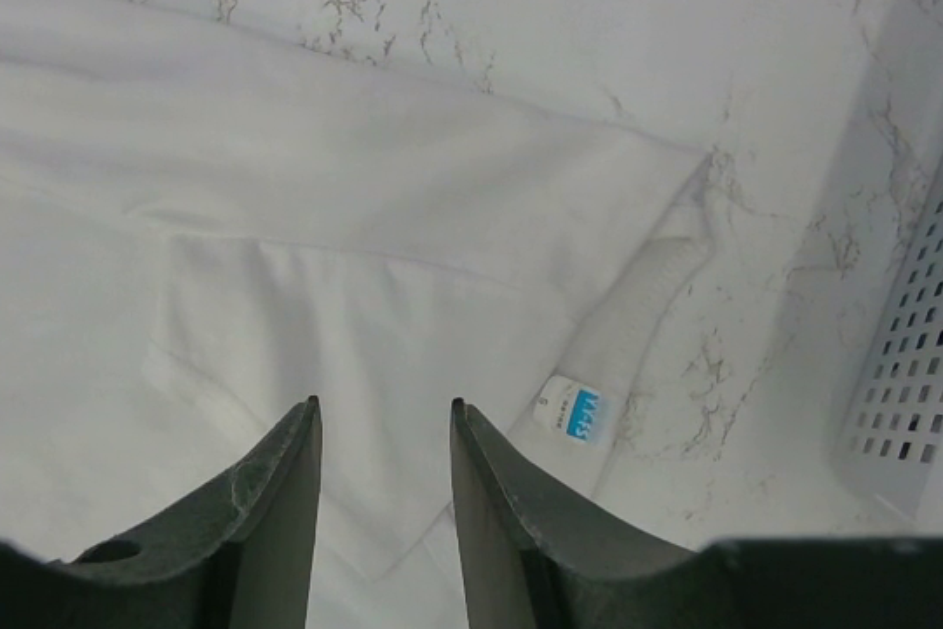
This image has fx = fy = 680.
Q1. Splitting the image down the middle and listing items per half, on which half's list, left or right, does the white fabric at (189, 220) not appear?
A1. Right.

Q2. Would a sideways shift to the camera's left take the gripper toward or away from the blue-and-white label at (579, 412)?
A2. Away from.

